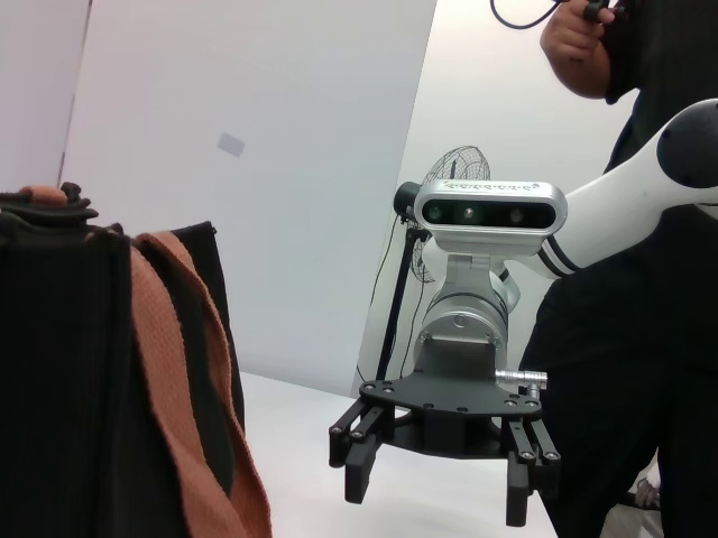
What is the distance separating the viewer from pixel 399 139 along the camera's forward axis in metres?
0.790

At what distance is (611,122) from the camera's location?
8.486 ft

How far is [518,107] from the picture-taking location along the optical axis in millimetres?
2599

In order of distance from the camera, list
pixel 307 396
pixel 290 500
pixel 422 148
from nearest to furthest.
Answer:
1. pixel 290 500
2. pixel 307 396
3. pixel 422 148

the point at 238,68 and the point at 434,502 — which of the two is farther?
the point at 238,68

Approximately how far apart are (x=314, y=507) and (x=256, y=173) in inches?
16.65

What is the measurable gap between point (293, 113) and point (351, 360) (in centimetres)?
29.9

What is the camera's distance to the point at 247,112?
0.801m

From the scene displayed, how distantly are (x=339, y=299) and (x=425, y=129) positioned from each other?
193.7 cm

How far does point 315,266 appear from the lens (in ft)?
2.651

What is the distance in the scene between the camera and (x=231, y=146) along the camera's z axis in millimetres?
805

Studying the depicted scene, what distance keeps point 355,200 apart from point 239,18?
0.247 meters

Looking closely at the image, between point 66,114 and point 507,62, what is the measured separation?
2.088 meters

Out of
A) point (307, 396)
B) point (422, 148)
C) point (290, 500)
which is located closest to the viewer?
point (290, 500)

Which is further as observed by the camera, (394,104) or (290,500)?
(394,104)

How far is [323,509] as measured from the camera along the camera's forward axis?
0.510 metres

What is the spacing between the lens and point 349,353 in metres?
0.814

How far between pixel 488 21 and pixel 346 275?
6.797 ft

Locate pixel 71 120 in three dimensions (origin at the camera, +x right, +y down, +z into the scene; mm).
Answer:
(-331, -180, 816)

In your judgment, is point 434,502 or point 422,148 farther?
point 422,148

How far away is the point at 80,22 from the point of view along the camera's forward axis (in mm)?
797

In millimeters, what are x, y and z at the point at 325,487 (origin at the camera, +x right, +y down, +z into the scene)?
(-20, 172, 548)

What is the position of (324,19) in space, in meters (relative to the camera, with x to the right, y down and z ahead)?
(-0.030, -0.289, 0.786)
